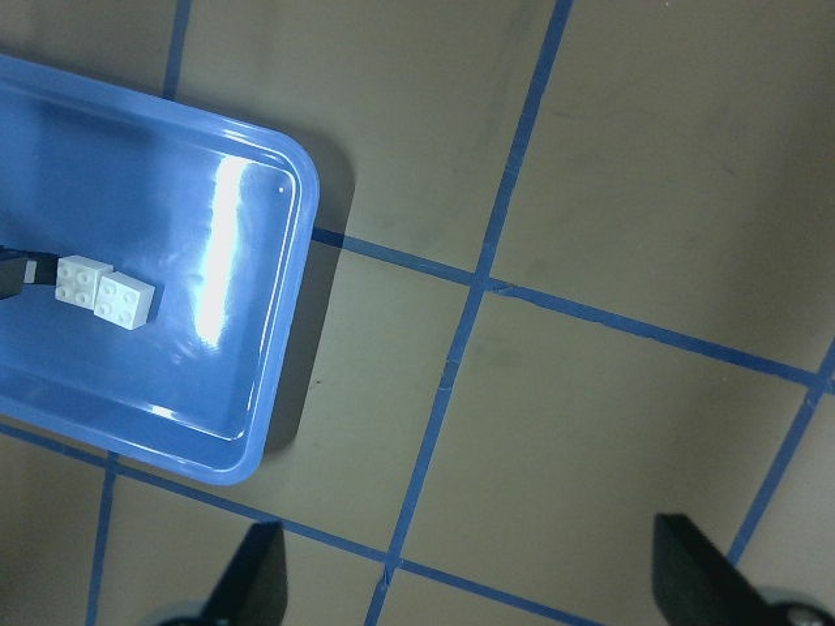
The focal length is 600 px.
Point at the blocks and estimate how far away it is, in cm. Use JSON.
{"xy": [103, 290], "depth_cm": 44.1}
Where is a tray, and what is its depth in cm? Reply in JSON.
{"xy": [196, 406], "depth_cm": 47.5}
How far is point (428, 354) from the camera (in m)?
0.438
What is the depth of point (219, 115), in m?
0.418
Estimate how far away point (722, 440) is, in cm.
42.2
